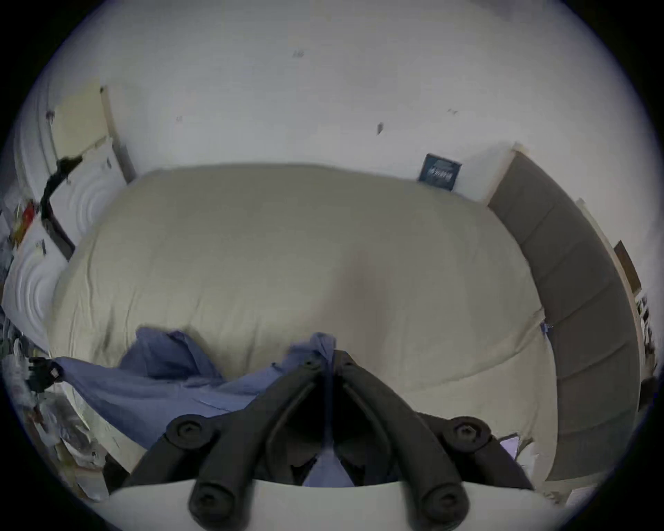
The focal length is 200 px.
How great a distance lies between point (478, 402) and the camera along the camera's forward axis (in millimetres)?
252

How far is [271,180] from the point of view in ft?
2.226

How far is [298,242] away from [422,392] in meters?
0.427

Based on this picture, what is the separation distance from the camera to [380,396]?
0.063 m

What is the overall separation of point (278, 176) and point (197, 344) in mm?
653

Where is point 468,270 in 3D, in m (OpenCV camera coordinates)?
(0.365, 0.013, 0.445)

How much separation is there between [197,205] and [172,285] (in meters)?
0.339

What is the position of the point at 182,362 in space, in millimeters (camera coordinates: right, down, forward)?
(-259, 167, 249)

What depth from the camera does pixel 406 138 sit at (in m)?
0.662

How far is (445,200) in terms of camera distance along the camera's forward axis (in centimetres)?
68.5

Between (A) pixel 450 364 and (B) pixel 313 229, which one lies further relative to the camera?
(B) pixel 313 229

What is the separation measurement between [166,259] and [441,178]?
1.093 metres

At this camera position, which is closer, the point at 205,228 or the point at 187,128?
the point at 205,228

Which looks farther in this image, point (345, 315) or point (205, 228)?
point (205, 228)

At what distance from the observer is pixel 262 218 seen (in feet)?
1.739

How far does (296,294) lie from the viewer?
1.289 ft

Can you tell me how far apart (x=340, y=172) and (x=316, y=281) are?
0.541 m

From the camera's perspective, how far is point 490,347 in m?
0.315

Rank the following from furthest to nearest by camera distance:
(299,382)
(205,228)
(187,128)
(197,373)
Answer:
(187,128)
(205,228)
(197,373)
(299,382)

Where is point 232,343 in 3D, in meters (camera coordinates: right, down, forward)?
(-0.187, 0.146, 0.321)

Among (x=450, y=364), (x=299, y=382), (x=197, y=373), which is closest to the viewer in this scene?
(x=299, y=382)

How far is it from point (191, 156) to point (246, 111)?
44.0 centimetres

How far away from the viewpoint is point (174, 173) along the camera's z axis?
775 millimetres
